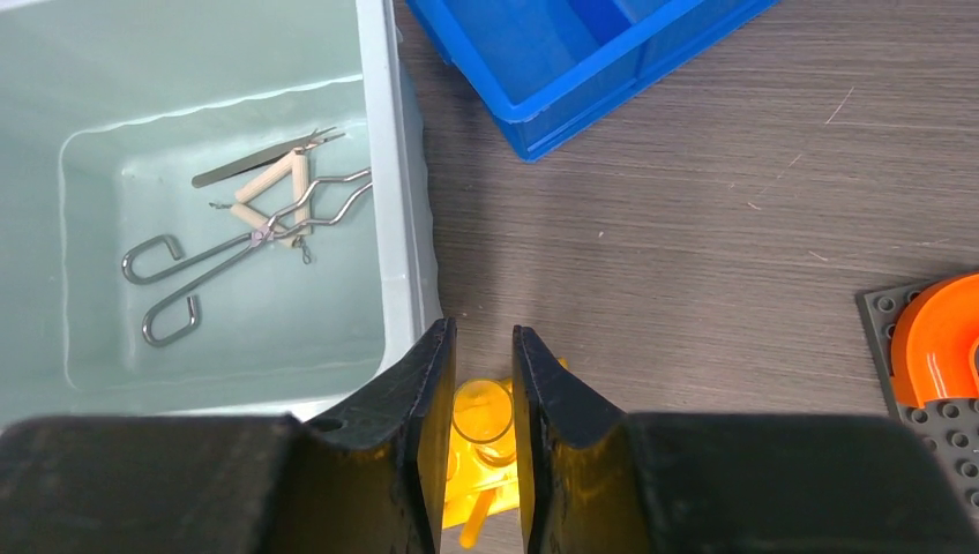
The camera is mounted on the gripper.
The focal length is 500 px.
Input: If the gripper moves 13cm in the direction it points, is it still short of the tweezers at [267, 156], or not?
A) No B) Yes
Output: B) Yes
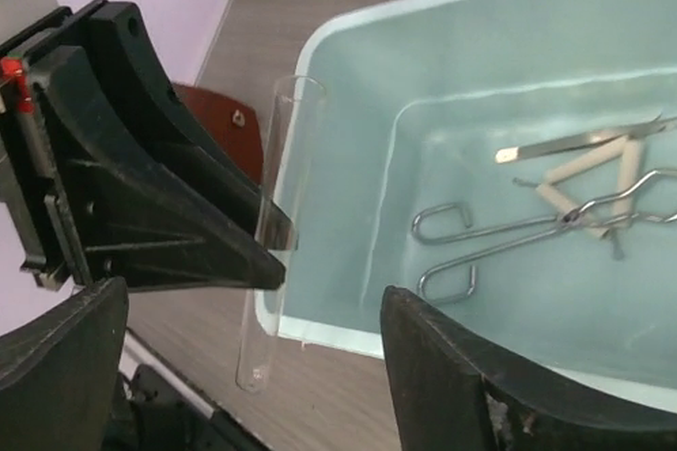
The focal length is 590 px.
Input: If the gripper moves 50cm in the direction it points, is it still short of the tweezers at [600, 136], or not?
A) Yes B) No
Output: B) No
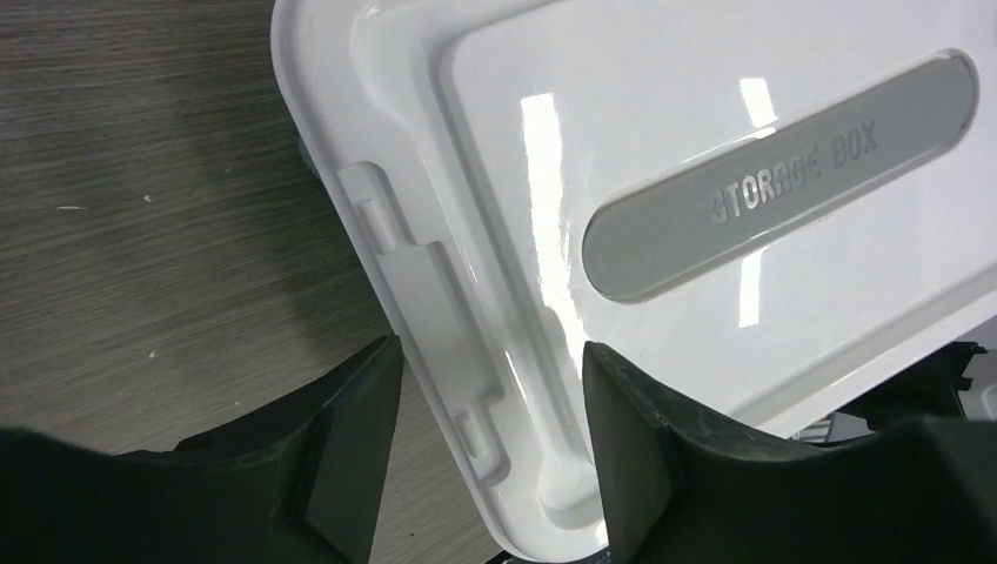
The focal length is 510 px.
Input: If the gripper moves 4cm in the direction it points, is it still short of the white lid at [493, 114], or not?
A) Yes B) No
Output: A) Yes
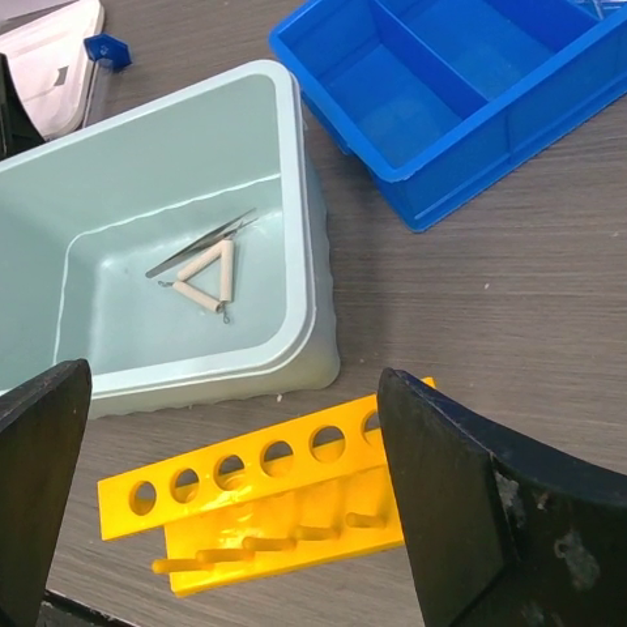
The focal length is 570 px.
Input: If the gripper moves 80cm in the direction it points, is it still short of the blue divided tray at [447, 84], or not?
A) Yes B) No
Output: B) No
